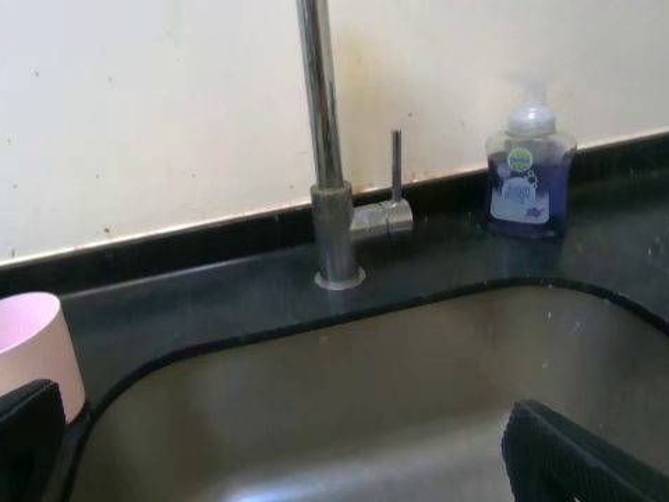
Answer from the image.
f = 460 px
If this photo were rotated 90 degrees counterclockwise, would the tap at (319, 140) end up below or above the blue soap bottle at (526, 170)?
Below
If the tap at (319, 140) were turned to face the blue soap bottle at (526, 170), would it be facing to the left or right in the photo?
Right
